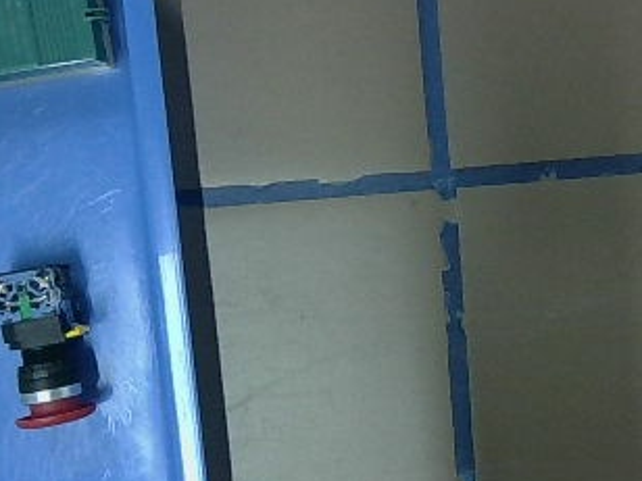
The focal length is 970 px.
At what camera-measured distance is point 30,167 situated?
0.500 metres

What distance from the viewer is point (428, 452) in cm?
49.6

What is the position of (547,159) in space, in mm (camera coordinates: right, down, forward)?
(114, -41, 482)

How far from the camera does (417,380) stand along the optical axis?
0.494 m

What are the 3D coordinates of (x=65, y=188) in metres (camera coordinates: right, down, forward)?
(-0.128, -0.026, 0.499)

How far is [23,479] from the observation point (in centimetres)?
51.2

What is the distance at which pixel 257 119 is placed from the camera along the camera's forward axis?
491 millimetres

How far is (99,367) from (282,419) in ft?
0.322

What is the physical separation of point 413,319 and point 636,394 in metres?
0.122

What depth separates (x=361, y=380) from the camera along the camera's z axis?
19.52 inches

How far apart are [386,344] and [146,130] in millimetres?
159

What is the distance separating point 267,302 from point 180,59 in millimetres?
130

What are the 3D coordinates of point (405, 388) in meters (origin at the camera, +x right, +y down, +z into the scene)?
(0.044, 0.076, 0.495)

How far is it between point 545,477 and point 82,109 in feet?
0.990

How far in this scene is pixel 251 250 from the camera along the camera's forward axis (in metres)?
0.496

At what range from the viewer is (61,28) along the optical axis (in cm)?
46.6

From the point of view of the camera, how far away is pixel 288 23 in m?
0.487

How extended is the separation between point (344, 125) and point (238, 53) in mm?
64
